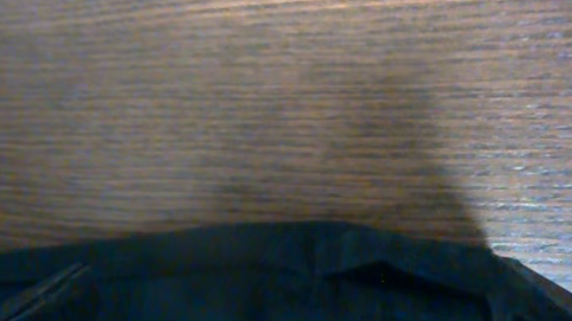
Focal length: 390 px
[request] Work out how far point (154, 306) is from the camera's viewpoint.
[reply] 0.116 meters.
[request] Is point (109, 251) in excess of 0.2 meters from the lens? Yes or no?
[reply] No.
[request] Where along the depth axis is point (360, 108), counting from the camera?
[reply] 0.108 meters.
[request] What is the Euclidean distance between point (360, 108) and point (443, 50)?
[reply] 0.027 meters.
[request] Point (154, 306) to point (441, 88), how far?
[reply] 0.104 meters.
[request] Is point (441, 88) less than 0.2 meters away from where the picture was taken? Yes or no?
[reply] Yes.
